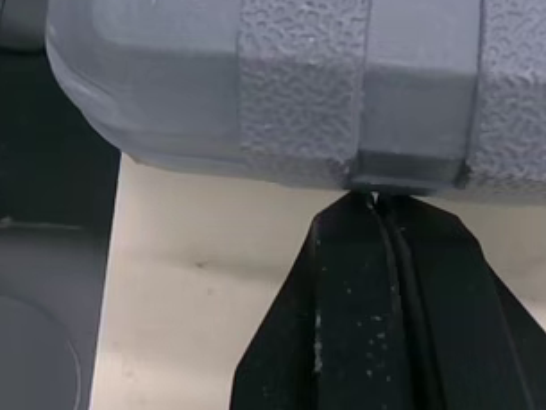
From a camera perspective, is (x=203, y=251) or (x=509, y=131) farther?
(x=203, y=251)

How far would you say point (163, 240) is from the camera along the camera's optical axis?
117 millimetres

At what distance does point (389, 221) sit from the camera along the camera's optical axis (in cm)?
8.1

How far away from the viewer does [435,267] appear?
71 mm

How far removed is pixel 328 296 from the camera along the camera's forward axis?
0.221ft

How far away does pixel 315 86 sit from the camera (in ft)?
0.231

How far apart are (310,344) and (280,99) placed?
25 millimetres

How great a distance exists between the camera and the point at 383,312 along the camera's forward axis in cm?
6.5

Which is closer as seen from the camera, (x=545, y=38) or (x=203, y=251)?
(x=545, y=38)

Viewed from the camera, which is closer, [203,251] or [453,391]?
[453,391]

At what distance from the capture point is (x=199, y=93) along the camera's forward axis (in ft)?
0.245

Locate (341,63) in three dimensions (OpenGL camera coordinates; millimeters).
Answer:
(7, 14, -68)

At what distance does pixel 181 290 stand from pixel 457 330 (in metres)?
0.062

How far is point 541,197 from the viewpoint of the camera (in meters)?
0.079

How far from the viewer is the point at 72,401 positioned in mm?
225

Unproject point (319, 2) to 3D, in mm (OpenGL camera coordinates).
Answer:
(5, 20, -69)

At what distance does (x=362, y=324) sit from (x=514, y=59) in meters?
0.029

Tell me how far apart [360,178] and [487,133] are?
1.7 cm

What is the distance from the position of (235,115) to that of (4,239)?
175 millimetres

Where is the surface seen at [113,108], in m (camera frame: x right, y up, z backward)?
(-0.018, 0.011, -0.080)
